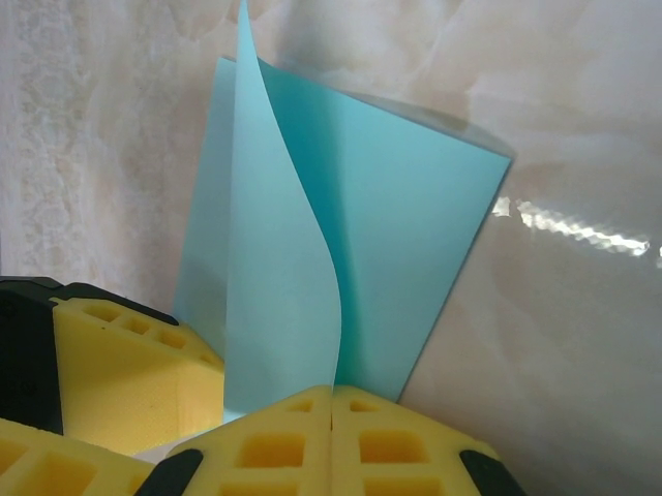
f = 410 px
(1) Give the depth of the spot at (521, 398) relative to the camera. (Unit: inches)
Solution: About 2.7 inches.
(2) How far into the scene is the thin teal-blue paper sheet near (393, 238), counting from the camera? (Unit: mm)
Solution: About 83 millimeters.
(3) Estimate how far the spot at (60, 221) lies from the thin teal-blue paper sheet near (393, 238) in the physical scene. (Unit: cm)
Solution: About 27.5 centimeters.
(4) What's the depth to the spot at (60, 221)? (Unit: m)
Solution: About 0.274 meters.
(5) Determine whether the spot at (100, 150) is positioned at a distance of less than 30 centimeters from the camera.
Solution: Yep.
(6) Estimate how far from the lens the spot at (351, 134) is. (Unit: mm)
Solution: About 89 millimeters.
